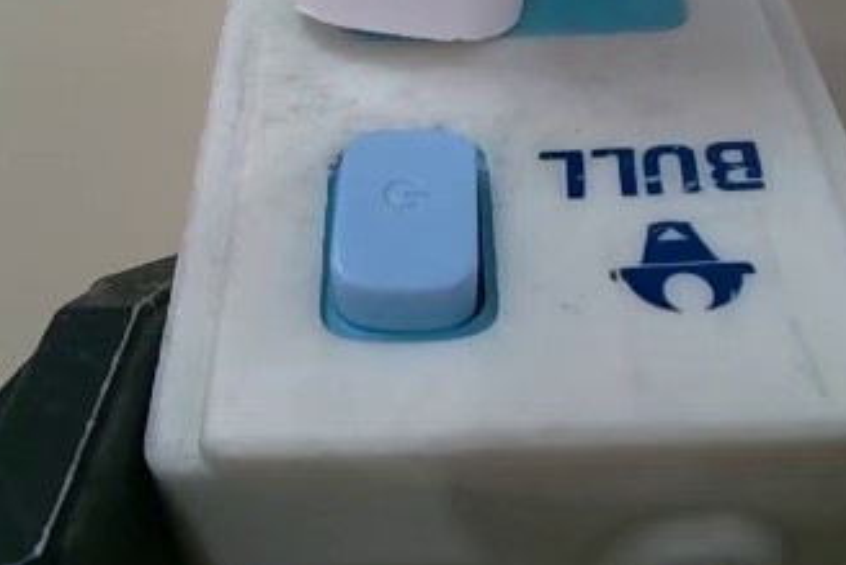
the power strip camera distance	6.8 centimetres
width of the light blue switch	1.1 centimetres
